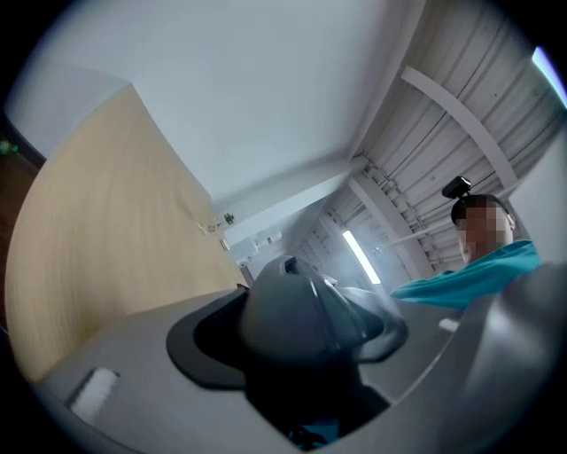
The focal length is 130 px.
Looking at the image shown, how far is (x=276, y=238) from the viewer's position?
6.554 ft

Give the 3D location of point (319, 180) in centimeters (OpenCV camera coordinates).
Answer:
(40.9, -53.6, 152.3)

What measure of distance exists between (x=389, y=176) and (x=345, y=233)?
113.9cm

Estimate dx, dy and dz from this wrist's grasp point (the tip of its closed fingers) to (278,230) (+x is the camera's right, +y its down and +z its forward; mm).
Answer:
(-100, 27, 1873)

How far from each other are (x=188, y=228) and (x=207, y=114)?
60.7cm

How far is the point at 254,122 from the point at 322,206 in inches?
96.24

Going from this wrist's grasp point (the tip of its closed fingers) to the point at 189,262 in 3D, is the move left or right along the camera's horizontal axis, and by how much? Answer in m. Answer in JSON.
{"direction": "left", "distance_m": 0.312}

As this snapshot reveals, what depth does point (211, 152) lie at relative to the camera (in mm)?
754

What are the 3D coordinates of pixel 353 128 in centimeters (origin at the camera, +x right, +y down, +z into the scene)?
(75.3, -107.9, 120.3)

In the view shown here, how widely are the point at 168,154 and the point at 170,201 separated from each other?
1.062ft

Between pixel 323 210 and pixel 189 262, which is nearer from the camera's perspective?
pixel 189 262

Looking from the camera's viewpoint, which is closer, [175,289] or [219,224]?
[175,289]

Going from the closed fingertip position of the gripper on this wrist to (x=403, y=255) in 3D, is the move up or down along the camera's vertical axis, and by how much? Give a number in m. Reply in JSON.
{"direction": "down", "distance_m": 0.366}

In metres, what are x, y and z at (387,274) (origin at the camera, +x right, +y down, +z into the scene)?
(1.883, 0.898, 2.038)

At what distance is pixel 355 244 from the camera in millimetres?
2081

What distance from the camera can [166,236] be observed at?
310mm

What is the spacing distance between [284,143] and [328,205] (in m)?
2.302

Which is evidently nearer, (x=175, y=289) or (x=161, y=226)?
(x=175, y=289)

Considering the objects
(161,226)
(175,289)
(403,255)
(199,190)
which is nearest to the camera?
(175,289)

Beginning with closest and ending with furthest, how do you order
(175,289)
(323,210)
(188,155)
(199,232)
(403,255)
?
(175,289) → (199,232) → (188,155) → (403,255) → (323,210)

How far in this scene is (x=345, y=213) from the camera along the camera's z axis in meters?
2.867

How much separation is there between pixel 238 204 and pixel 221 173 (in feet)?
1.516

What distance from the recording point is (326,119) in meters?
0.962

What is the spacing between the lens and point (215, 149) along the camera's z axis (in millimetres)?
750

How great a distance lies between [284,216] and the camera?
1795 millimetres

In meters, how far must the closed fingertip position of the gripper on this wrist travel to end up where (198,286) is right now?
0.387

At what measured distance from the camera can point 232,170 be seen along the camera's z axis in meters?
0.990
